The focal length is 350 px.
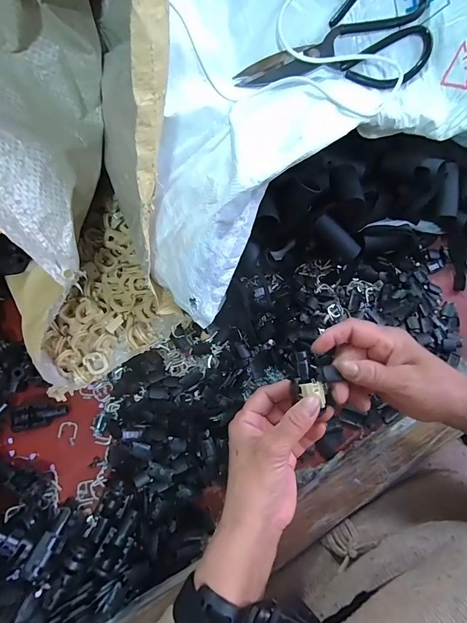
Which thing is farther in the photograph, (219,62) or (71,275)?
(219,62)

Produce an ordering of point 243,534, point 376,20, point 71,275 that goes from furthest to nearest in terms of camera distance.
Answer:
point 376,20
point 71,275
point 243,534

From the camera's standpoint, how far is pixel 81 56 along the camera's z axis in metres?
0.298

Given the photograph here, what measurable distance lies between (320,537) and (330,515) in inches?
0.82

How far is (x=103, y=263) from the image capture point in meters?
0.400

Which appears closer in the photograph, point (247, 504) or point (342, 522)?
point (247, 504)

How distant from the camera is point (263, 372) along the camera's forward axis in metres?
0.373

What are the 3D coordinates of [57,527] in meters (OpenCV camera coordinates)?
(-0.162, 0.200, 0.329)

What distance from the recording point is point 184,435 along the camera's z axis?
0.358 metres

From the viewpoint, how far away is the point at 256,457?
0.251m

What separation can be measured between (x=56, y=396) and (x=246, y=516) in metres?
0.249

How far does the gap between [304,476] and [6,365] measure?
34.3 cm

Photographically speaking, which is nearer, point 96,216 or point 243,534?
point 243,534

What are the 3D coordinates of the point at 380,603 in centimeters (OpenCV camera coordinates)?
(8.9, 17.6, 20.6)

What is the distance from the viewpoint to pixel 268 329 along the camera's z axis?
0.377 meters

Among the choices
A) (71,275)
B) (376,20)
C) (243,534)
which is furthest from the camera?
(376,20)

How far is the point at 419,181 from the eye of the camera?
0.369m

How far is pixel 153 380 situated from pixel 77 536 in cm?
15.6

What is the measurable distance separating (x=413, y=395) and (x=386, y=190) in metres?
0.265

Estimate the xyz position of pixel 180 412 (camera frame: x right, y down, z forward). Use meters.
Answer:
(-0.055, 0.105, 0.362)

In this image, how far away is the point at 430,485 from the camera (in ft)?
1.128

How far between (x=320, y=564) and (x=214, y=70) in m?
0.490

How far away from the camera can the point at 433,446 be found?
343 mm
